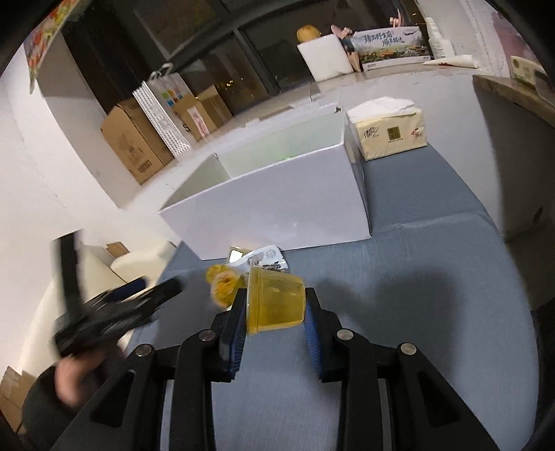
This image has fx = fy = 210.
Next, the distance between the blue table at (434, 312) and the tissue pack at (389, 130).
In the real scene, the blue table at (434, 312) and the tissue pack at (389, 130) are separated by 30.1 cm, point to point.
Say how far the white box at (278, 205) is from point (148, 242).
A straight line from the white box at (278, 205) to point (148, 242) would be 94.5 cm long.
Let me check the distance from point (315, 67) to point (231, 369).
The real-world distance between point (315, 67) and point (231, 369) is approximately 90.6 cm.
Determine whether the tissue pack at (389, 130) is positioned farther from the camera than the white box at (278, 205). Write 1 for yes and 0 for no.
1
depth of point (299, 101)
The photo places point (299, 101) at a depth of 44.1 cm.
